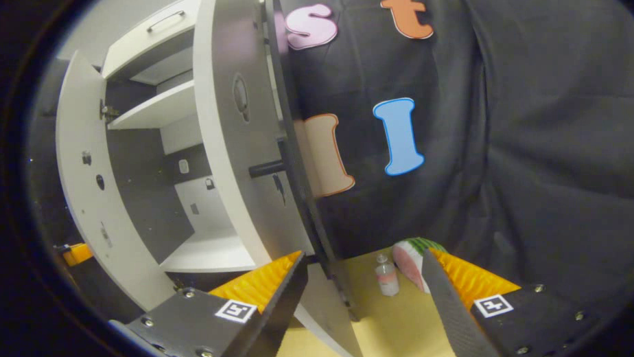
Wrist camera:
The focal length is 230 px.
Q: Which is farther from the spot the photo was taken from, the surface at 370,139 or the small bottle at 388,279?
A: The surface at 370,139
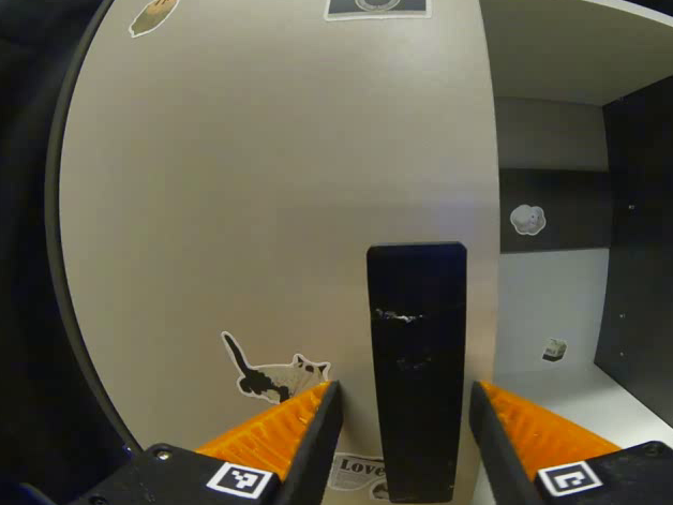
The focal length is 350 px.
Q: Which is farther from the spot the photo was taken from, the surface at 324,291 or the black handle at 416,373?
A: The surface at 324,291
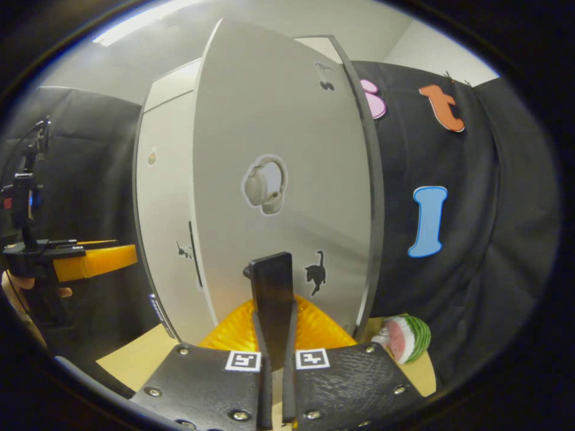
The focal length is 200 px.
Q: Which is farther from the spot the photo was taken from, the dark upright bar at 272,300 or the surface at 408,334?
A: The surface at 408,334
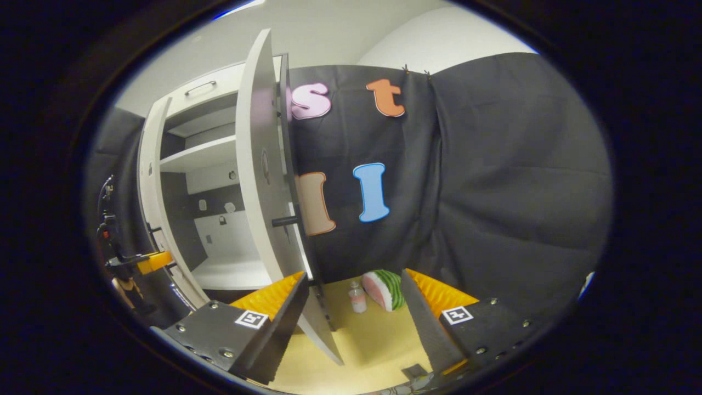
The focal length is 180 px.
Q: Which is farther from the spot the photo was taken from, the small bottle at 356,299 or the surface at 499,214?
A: The small bottle at 356,299
